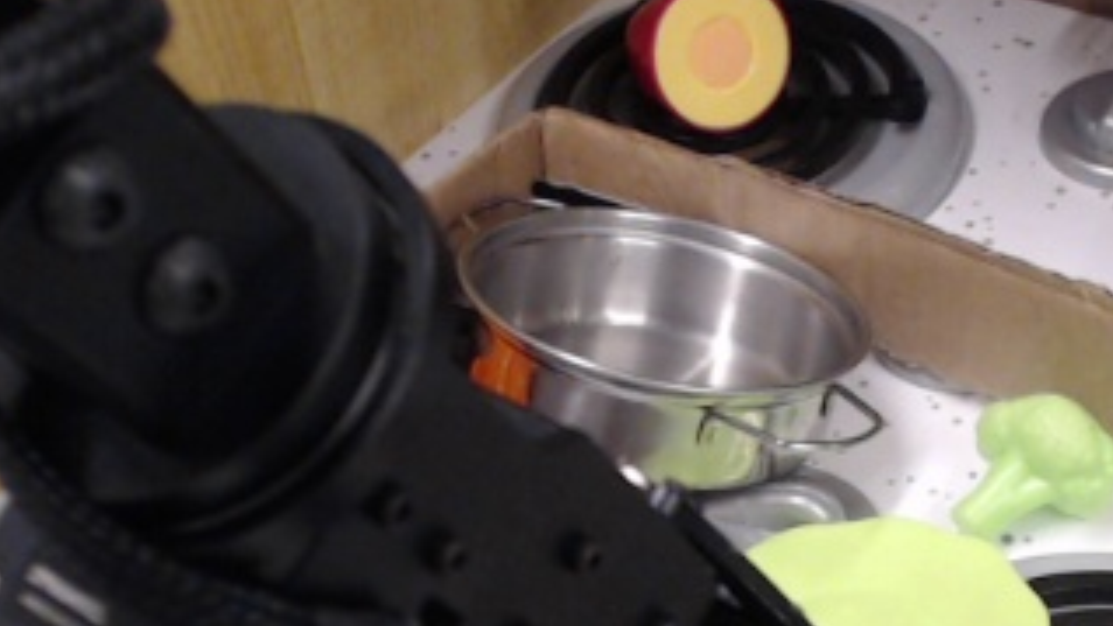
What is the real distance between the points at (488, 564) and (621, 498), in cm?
2.1
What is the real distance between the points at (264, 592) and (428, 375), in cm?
2.7
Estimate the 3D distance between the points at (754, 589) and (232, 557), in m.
0.093
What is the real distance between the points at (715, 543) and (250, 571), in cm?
8.0
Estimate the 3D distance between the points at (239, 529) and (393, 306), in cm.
2.6
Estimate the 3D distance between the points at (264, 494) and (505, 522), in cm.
3.9
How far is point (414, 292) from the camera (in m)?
0.195
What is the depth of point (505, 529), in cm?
22.7
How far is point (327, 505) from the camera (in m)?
0.194
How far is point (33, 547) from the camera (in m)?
0.206
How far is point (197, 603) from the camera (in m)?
0.199
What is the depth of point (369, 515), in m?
0.208
